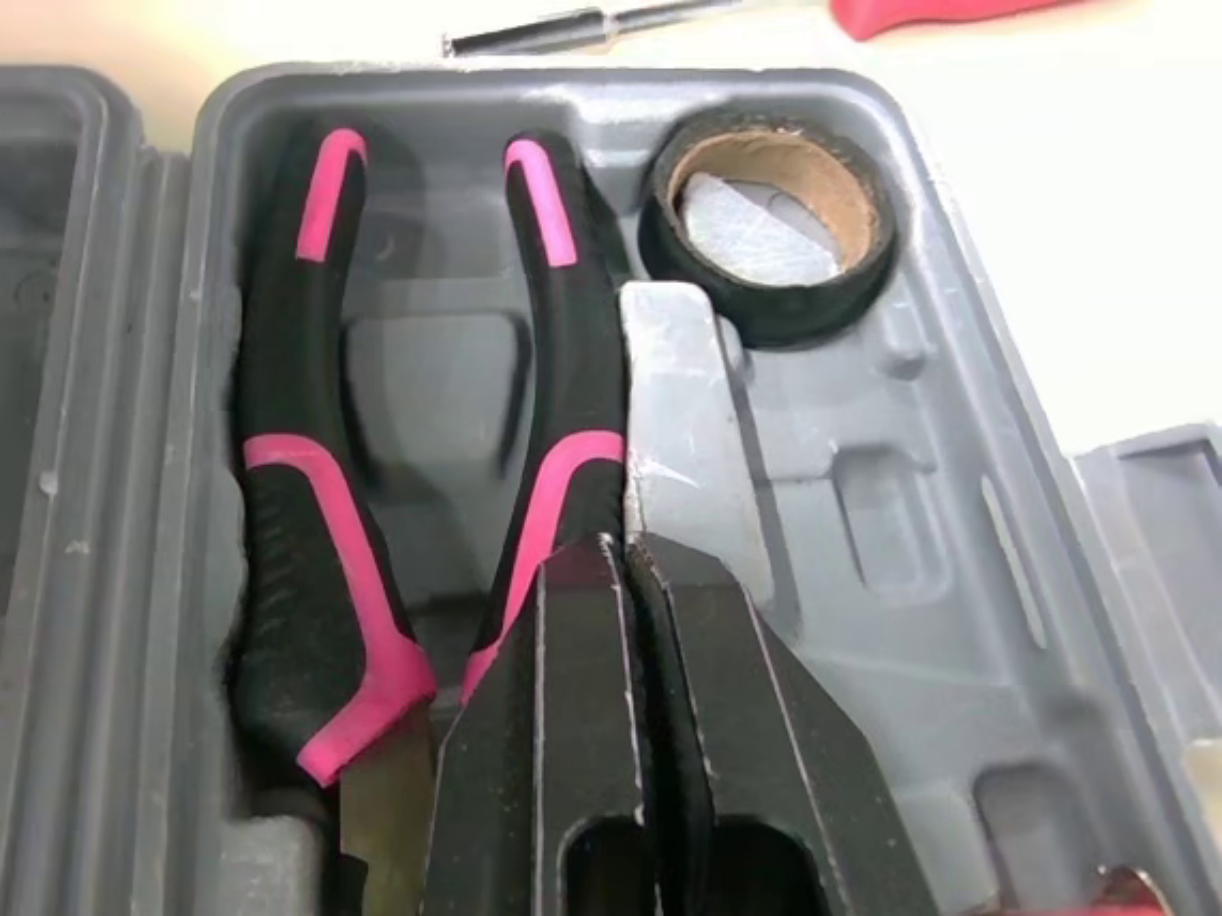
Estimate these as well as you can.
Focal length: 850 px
width of the tape roll in scene = 3.9 cm
further back: the tape roll or the pliers = The tape roll
